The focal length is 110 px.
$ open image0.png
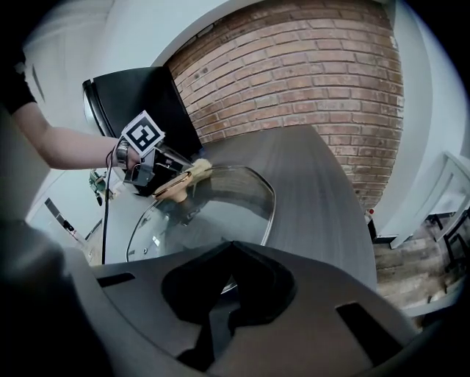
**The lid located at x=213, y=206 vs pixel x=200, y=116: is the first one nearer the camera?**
yes

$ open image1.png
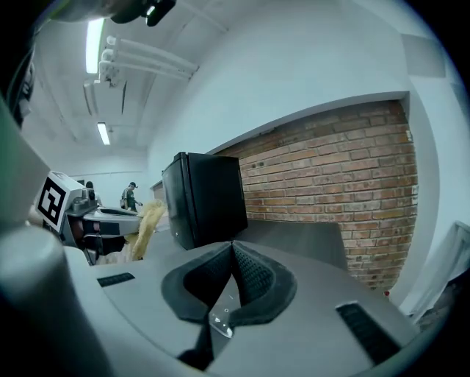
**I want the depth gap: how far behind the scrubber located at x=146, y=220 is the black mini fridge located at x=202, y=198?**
36.2 centimeters

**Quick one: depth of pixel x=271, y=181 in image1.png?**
80.0 centimeters

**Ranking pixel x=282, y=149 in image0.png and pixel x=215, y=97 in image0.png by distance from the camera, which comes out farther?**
pixel x=215, y=97 in image0.png

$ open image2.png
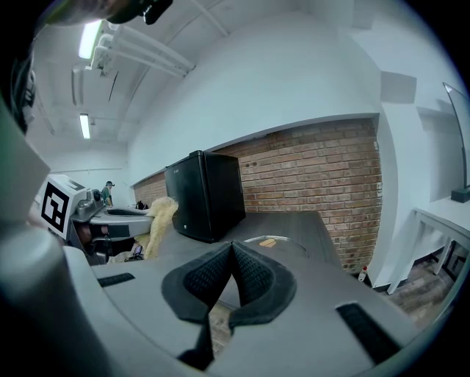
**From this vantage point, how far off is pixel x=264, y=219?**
80.6 centimeters

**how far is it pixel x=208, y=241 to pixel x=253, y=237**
24.7 centimeters

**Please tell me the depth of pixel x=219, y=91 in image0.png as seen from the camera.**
52.4 centimeters

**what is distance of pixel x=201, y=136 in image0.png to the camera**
77.4 centimeters

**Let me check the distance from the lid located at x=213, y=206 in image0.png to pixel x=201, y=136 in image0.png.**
74.0 centimeters

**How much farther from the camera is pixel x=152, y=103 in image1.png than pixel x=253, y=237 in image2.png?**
118.7 centimeters

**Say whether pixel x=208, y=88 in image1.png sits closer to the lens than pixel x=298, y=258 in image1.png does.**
no

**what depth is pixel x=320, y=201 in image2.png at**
73.5 centimeters

